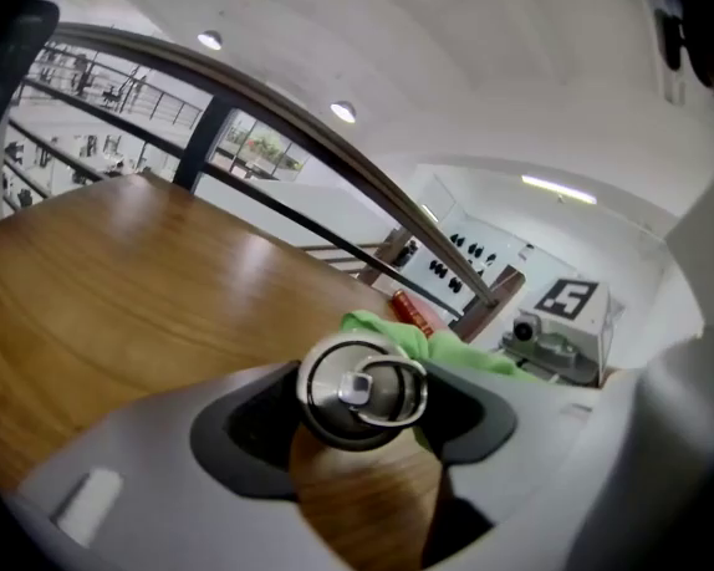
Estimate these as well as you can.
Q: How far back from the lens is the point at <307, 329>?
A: 24.1 cm
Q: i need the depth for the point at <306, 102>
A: 343.8 cm
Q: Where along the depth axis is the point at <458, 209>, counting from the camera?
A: 350.3 cm
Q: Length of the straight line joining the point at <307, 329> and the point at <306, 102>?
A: 588.0 cm
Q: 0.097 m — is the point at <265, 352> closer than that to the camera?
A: No
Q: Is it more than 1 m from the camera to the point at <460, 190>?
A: Yes
